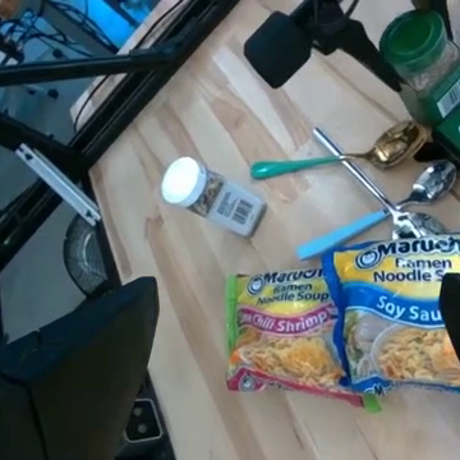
### From the camera's perspective, should a hand pushing the spice jar at [197, 189] sideways toward the gripper start on its right or left side?
Left.

### Seen from the camera, to align the gripper with the spice jar at [197, 189], should I move the gripper right or left?
Left.

### Does the green-lidded jar at [421, 53] appear somewhere other than right of the photo's centre?
No.

